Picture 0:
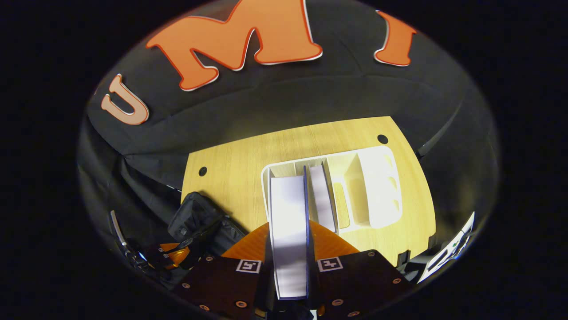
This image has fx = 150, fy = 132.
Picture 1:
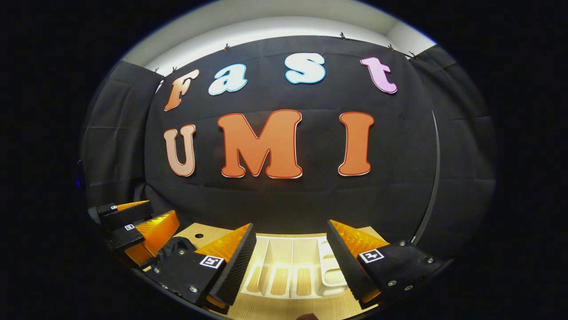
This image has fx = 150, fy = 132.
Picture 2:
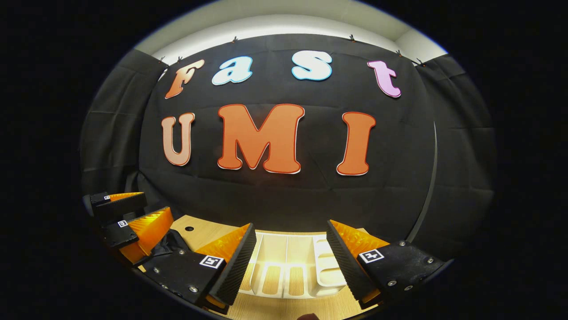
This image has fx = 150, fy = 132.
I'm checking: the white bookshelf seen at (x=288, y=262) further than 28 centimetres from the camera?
Yes
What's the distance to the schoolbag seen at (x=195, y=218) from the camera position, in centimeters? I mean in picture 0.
Close to 43.7 centimetres.
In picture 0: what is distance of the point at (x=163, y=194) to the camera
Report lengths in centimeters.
Its depth is about 68.8 centimetres.
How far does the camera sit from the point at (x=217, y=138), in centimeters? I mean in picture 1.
Close to 59.7 centimetres.
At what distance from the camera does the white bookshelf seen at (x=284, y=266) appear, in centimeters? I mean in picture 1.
Maybe 42.8 centimetres.
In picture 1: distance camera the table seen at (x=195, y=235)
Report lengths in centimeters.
About 61.4 centimetres.
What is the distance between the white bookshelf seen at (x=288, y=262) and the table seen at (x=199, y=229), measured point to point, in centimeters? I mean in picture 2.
They're about 52.0 centimetres apart.
